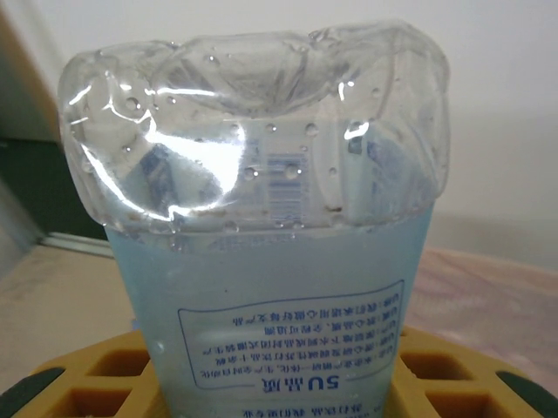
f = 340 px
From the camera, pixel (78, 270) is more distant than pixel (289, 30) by 31.9 centimeters.
